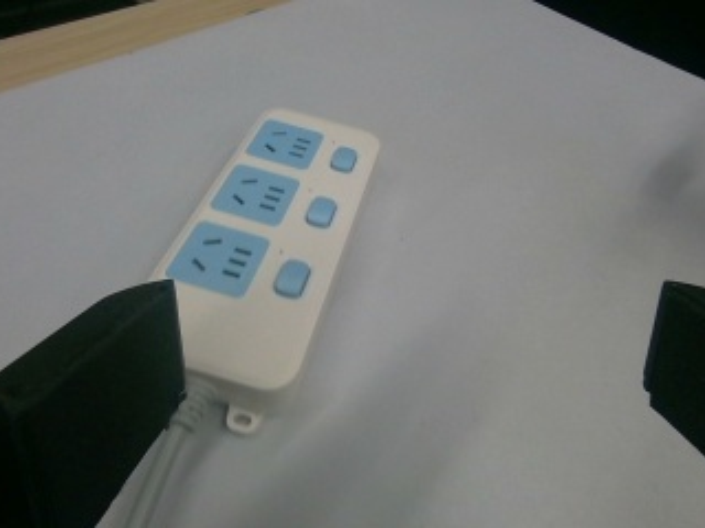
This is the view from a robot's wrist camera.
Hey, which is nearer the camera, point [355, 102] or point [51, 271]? point [51, 271]
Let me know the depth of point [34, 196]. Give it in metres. 0.252
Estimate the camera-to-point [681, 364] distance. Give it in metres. 0.077
